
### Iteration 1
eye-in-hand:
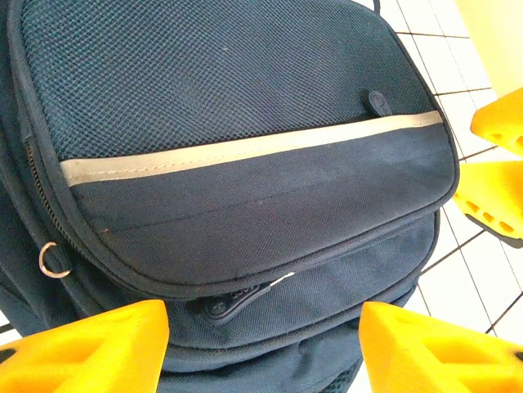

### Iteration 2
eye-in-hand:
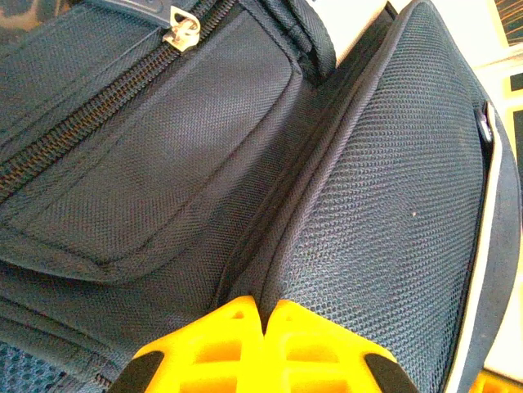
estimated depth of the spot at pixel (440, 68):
6.8 inches.
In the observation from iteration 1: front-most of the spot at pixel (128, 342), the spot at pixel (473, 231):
The spot at pixel (128, 342).
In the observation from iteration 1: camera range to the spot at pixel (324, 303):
6.2 inches.
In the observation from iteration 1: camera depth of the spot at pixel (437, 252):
14.6 inches.
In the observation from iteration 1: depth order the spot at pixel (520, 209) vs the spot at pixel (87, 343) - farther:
The spot at pixel (520, 209).
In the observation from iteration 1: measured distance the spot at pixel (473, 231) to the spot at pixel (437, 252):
3.6 inches.
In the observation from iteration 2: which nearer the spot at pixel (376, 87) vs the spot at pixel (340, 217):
The spot at pixel (340, 217).
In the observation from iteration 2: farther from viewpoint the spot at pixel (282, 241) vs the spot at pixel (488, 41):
The spot at pixel (488, 41).
